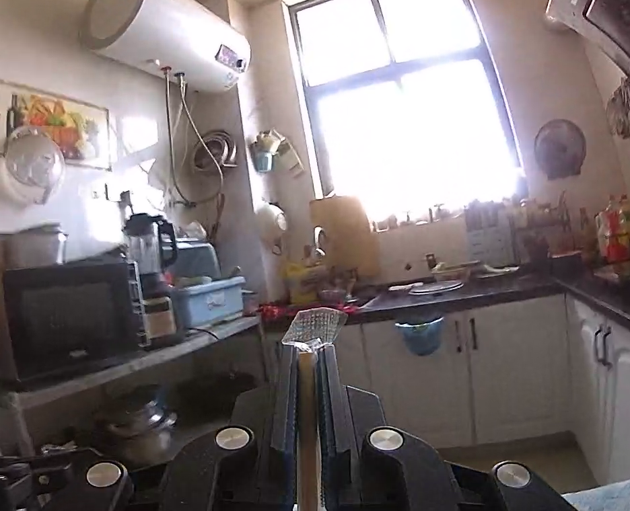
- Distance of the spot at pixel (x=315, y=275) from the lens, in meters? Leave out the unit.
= 2.10
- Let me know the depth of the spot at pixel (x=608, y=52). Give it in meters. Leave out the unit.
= 1.11
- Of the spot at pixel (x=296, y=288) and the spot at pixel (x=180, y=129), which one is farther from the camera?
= spot at pixel (x=296, y=288)
